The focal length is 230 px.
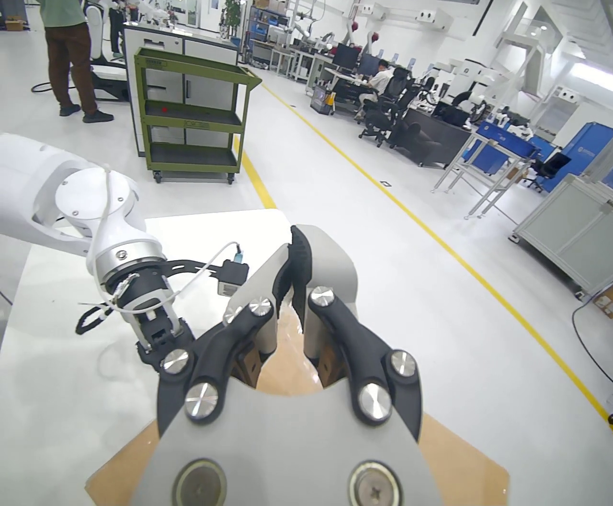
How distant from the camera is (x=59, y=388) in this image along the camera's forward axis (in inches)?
11.56

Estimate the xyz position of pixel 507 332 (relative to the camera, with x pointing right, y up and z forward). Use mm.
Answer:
(1345, -585, 1360)

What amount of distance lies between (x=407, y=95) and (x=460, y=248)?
2453mm

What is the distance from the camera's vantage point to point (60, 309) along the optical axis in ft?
1.202

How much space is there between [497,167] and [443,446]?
310.9cm

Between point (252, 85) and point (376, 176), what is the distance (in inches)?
64.34

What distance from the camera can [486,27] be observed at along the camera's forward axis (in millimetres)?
4234

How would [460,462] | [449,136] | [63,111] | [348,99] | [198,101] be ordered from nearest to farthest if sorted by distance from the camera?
[460,462] < [198,101] < [63,111] < [449,136] < [348,99]

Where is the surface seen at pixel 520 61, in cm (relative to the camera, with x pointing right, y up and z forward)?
(499.2, 406.6, 447.8)

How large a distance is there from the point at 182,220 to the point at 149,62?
1.129 m

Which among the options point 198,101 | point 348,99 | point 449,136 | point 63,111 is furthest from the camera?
point 348,99

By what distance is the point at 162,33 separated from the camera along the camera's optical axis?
4.097 ft

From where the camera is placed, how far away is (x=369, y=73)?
3.832 metres

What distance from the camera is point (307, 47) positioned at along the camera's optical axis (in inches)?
185.61

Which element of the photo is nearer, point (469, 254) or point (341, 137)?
point (469, 254)

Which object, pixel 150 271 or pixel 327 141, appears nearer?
pixel 150 271

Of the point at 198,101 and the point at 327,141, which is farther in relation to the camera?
the point at 327,141

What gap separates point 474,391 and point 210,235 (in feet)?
4.704

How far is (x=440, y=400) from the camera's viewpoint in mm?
1001

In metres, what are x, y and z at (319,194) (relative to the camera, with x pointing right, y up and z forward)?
(0.166, 0.410, 1.959)

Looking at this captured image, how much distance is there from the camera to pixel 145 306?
22.4 centimetres

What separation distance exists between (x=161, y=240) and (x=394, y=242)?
5.247 feet

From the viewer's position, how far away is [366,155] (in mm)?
2907
